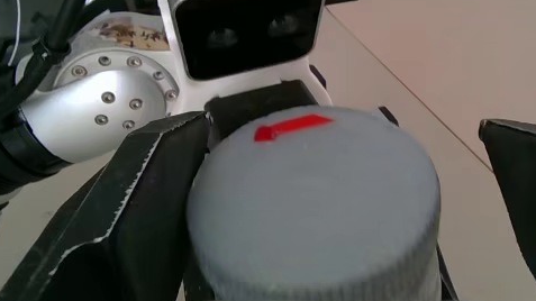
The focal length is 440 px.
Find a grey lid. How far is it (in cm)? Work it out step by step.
Pixel: (312, 198)
Edges: (188, 215), (438, 215)
Apparent size = 438 - 188 = 250 px
Real size ≈ 4.7 cm
Depth = focal length × real size / apparent size = 440 × 4.7 / 250 = 8.3 cm
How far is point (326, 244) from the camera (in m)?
0.074
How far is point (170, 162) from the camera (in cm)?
7.4
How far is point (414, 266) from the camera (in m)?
0.075
